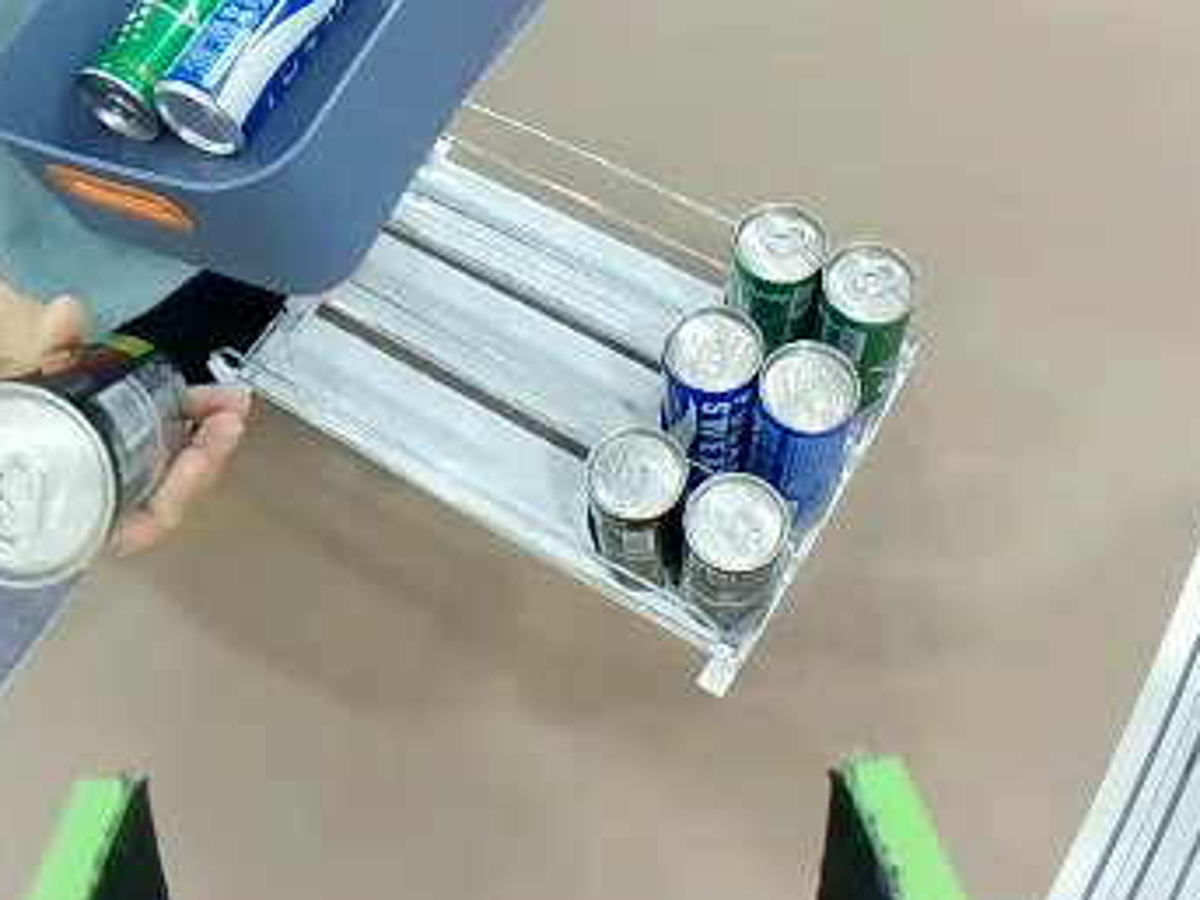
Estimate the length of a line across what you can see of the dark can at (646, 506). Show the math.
Actual size ≈ 4.5 cm
Edge pixels: (589, 506), (680, 506)
Size in the image = 680 - 589 = 91 px
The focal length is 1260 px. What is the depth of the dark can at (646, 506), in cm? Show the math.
Distance from the camera = focal length * actual size / size in the image = 1260 * 4.5 / 91 = 62.3 cm
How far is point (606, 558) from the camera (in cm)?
67.9
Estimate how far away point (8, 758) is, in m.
0.72
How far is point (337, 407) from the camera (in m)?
0.80
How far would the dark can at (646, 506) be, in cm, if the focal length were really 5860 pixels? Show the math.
Distance from the camera = focal length * actual size / size in the image = 5860 * 4.5 / 91 = 289.8 cm
